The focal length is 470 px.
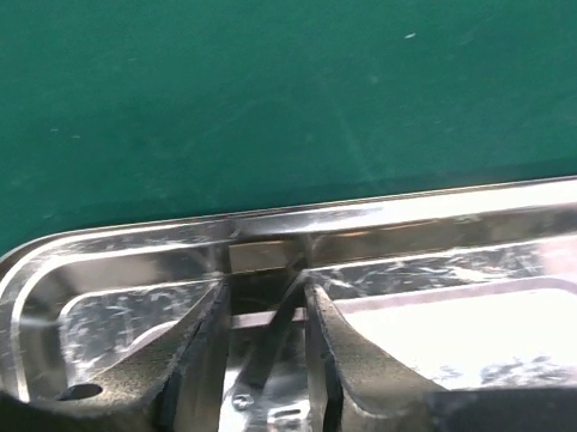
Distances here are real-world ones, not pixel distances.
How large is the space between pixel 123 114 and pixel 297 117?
5.3cm

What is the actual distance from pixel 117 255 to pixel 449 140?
0.111 meters

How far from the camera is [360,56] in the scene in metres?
0.143

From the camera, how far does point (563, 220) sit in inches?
6.00

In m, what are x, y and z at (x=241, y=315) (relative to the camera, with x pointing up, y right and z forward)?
(-0.032, -0.015, 0.151)

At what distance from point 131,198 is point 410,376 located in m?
0.103

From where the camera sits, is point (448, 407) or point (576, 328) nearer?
point (448, 407)

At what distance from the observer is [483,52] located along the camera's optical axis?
145 millimetres

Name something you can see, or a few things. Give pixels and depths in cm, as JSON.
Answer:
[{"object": "tray", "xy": [442, 206], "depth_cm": 15.0}]

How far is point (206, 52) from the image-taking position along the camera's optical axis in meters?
0.141

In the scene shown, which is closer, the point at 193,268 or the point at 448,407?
the point at 448,407

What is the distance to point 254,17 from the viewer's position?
0.460 ft

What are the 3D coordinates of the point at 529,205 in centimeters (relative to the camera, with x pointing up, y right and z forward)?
(0.4, 7.9, 15.1)

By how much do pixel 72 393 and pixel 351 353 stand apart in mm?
49

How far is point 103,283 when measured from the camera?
0.146m

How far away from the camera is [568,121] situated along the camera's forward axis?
14.9 centimetres

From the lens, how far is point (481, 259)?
15.3cm
